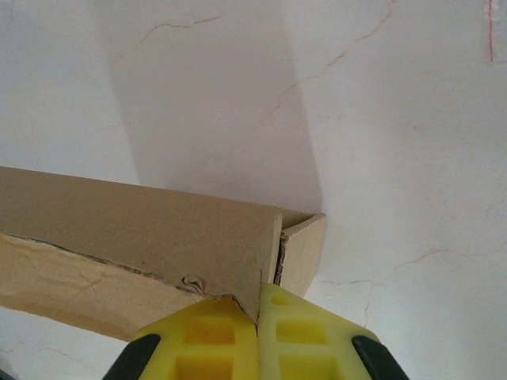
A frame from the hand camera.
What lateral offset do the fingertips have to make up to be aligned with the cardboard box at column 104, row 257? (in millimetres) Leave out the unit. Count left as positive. +39
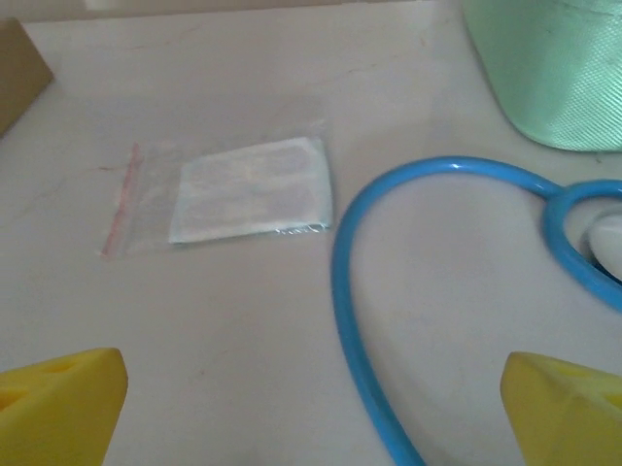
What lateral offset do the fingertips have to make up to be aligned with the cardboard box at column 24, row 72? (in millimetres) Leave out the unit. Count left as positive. +234
